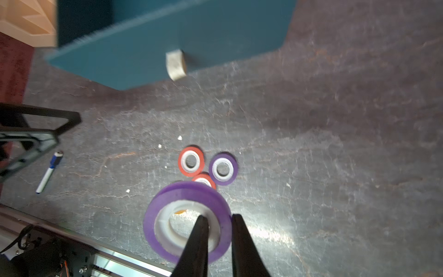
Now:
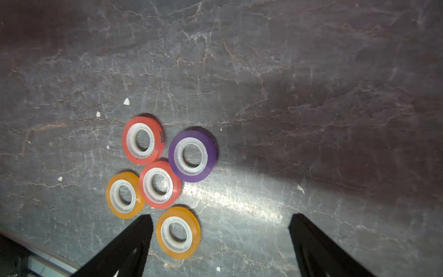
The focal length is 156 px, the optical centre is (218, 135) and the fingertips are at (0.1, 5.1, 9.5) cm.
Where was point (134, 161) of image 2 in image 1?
[186, 174]
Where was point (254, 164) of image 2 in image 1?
[260, 172]
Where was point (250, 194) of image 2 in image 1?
[259, 191]
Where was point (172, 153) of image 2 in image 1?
[211, 168]
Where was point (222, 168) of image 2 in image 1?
[241, 176]
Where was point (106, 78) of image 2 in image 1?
[166, 124]
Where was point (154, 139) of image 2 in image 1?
[199, 160]
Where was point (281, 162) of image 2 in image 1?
[276, 170]
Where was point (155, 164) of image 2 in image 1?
[200, 176]
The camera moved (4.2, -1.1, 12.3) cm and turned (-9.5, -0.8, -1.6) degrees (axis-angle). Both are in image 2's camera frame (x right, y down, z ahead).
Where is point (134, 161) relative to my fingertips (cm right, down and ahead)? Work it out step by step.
Same point in image 1: (186, 174)
Lens distortion: small
With the camera's turn undone = (186, 174) rotated by (9.5, 0.8, 1.6) degrees = (188, 146)
Shift in x = 188 - 134 = 54 px
Pixels from centre = 188 - 218 = -30 px
Depth = (focal length * move right - pixels from centre * move ahead) / shift = (156 * 4.2 - (-30) * 12.3) / 54 = (655.2 - (-369)) / 54 = 1024.2 / 54 = 19.0 cm
Right of the camera ≈ -10.3 cm
Down from the camera ≈ 2.9 cm
From the fingertips = (right, down, depth) - fingertips = (-10.3, 2.9, 19.0) - (0.1, 5.1, 9.5) = (-10.4, -2.2, 9.5) cm
Would closing now pinch that exact spot? no
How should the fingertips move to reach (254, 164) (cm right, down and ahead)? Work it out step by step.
Same point in image 1: (260, 172)
Lens distortion: small, but non-square pixels can throw off triangulation
Depth by eye ≈ 16.3 cm
Right of the camera ≈ 3.7 cm
Down from the camera ≈ 2.8 cm
From the fingertips = (right, down, depth) - fingertips = (3.7, 2.8, 16.3) - (0.1, 5.1, 9.5) = (3.6, -2.3, 6.8) cm
Would closing now pinch that exact spot? no
